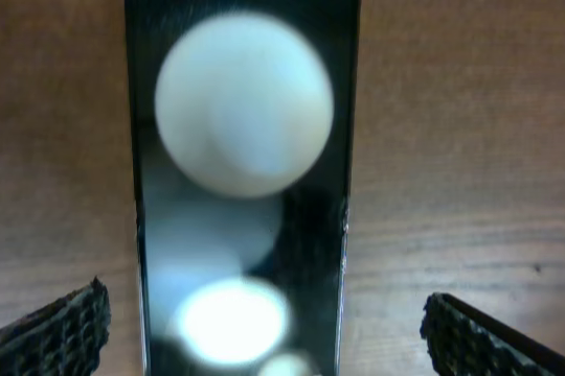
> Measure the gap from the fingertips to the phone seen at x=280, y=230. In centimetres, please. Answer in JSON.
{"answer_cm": 3.4}
